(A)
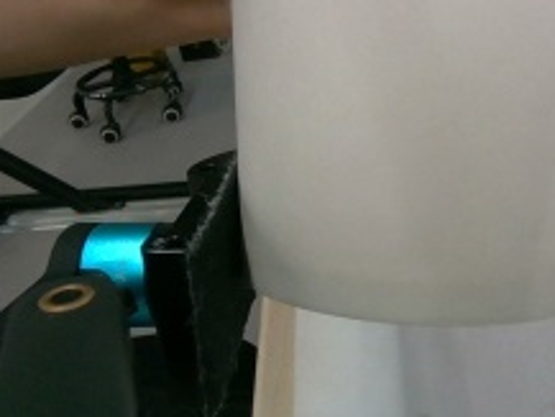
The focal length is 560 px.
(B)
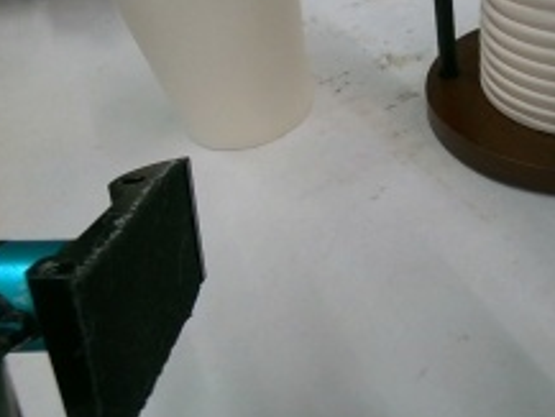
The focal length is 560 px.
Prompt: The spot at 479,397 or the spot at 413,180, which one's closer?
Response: the spot at 479,397

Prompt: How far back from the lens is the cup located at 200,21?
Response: 18.5cm

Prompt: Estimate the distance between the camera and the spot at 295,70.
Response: 21.2cm

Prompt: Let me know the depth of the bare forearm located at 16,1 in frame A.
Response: 32.9cm

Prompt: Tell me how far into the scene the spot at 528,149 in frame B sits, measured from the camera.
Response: 16.3cm

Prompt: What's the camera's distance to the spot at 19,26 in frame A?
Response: 33.5cm

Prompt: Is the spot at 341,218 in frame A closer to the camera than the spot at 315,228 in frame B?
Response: yes

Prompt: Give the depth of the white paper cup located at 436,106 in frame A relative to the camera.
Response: 5.7cm

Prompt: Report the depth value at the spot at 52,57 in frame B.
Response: 33.2cm

